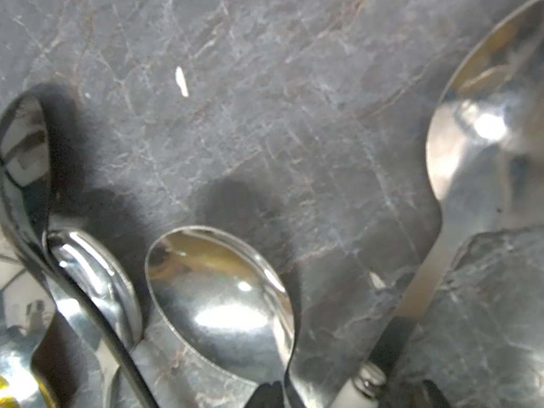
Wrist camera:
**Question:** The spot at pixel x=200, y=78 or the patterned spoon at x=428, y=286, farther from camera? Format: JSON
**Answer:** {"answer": "spot at pixel x=200, y=78"}

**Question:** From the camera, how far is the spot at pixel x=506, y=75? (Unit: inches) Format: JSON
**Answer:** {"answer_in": 2.8}

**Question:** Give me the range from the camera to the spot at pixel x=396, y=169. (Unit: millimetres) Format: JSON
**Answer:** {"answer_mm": 90}

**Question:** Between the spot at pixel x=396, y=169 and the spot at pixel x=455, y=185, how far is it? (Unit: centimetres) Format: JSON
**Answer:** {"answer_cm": 1.6}

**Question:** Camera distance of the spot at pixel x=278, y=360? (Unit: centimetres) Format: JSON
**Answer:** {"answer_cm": 10.2}

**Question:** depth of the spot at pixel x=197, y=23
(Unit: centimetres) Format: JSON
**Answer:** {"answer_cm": 11.4}

